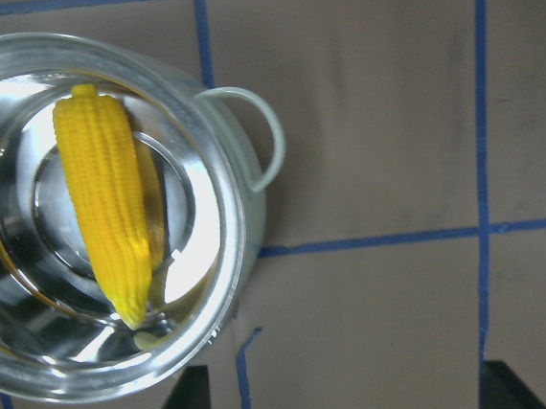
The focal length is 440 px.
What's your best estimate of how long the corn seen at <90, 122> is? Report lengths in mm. 180
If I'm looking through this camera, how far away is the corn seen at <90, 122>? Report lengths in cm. 30.3
